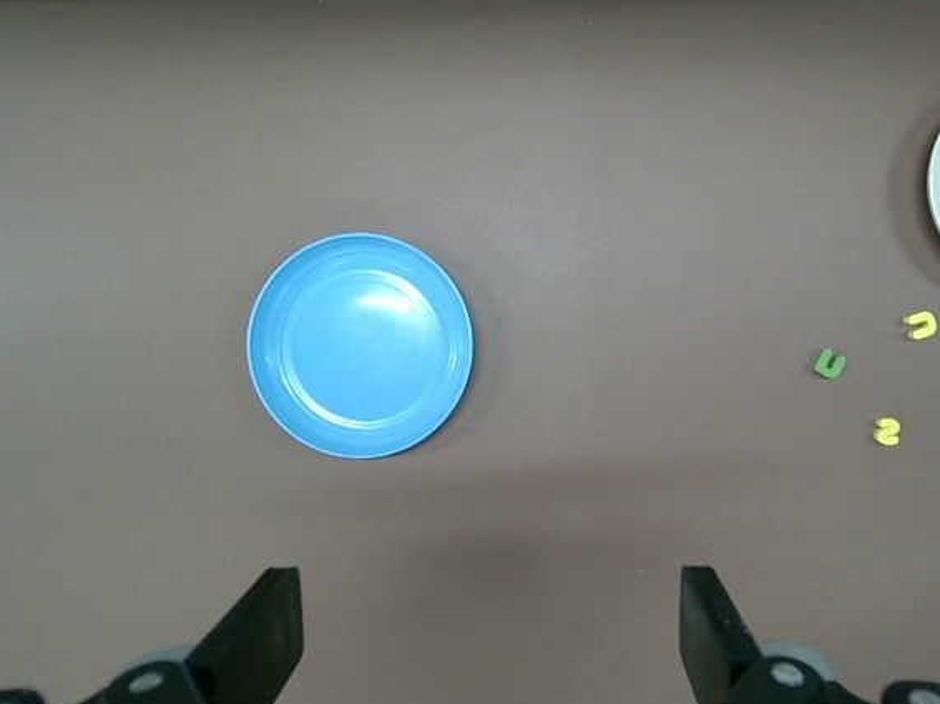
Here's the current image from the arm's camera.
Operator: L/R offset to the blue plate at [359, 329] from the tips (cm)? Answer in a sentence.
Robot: Lining my fingers up with the blue plate at [359, 329] takes a sideways move of 14.6 centimetres to the left.
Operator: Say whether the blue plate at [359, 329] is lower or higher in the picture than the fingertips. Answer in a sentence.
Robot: In the picture, the blue plate at [359, 329] appears higher than the fingertips.
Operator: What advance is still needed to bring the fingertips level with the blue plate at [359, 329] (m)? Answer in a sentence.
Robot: The gripper's remaining advance to be level with the blue plate at [359, 329] is 0.418 metres.
